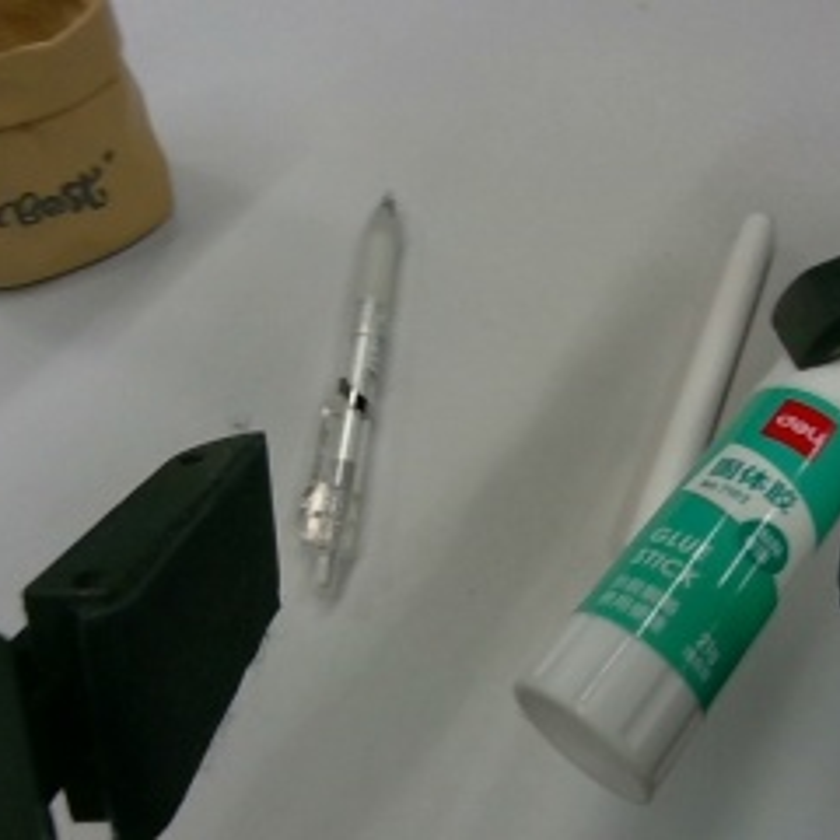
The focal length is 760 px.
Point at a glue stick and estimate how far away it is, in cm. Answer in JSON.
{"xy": [666, 621], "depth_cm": 11.2}
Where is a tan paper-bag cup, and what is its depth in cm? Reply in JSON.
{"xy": [12, 148], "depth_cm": 20.9}
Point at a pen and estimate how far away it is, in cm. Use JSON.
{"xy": [334, 491], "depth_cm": 22.0}
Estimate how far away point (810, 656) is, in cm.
20.4
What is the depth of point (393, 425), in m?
0.234
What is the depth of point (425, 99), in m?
0.317
